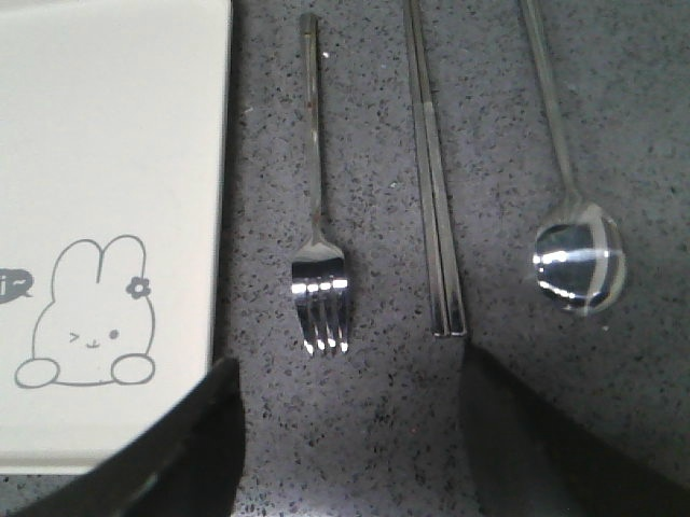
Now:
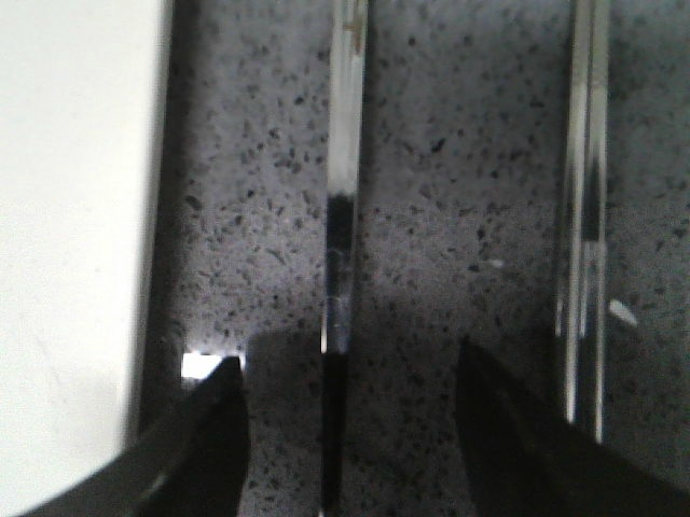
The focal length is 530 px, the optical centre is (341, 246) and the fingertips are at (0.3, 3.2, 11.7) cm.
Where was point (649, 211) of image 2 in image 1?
[453, 90]
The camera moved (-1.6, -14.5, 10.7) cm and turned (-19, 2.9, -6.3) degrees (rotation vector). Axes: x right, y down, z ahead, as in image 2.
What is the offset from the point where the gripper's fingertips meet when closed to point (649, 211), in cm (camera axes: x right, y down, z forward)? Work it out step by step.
In image 1: (453, 90)
Lens distortion: small
Without the rotation = (453, 90) rotated by (19, -2.9, 6.3) degrees = (471, -112)
Shift in y = -112 - 211 = -323 px
Pixels from centre = -112 - 246 = -358 px
Depth = (focal length * move down - pixels from centre * move ahead) / shift = (530 * (-14.5) - (-358) * 10.7) / (-323) = (-7685 - (-3830.6)) / (-323) = -3854.4 / (-323) = 11.9 cm
Right of the camera = (x - centre x) * depth / focal length = (649 - 341) * 11.9 / 530 = 6.9 cm
Down from the camera = (y - centre y) * depth / focal length = (211 - 246) * 11.9 / 530 = -0.8 cm
Offset = (right, down, depth) - fingertips = (6.9, -0.8, 11.9) - (0.3, 3.2, 11.7) = (6.6, -4.0, 0.2) cm
Between the fingers? no
